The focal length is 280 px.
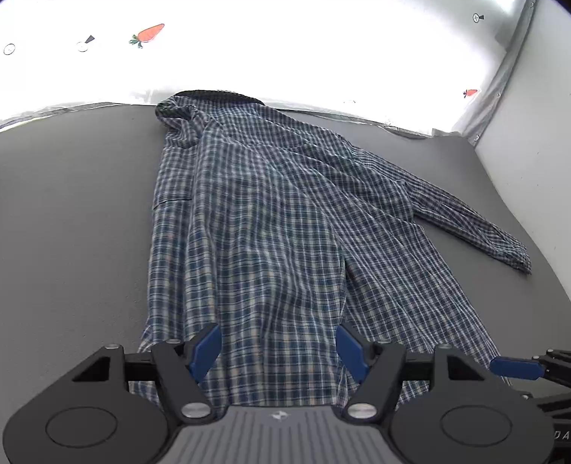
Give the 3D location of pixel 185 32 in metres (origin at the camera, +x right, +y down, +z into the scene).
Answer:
(-0.166, -0.353, 0.372)

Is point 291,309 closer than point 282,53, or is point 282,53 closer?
point 291,309

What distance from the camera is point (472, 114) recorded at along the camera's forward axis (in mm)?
701

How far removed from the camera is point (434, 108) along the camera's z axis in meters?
0.668

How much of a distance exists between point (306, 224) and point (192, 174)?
0.472ft

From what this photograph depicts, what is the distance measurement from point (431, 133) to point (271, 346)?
836mm

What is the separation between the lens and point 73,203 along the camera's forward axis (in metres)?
0.268

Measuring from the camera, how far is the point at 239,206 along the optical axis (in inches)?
10.55

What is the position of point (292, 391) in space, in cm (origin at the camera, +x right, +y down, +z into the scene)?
(0.6, 11.8, 18.3)

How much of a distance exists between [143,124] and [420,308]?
1.659ft

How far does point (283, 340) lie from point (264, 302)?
0.110 feet

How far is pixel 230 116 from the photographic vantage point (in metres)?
0.451

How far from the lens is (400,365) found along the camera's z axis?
74 millimetres

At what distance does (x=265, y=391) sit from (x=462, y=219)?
0.435 m

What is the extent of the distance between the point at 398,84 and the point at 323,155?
346mm

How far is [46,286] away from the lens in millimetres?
192

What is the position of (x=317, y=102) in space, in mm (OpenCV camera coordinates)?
(74, -297, 588)

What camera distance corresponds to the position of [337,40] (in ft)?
1.456

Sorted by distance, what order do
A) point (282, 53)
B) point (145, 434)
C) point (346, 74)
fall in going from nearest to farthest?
point (145, 434), point (282, 53), point (346, 74)

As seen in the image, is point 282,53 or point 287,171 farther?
point 282,53

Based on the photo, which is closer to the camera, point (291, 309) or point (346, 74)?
point (291, 309)

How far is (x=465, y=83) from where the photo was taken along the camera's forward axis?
608mm

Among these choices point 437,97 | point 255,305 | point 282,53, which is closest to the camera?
point 255,305
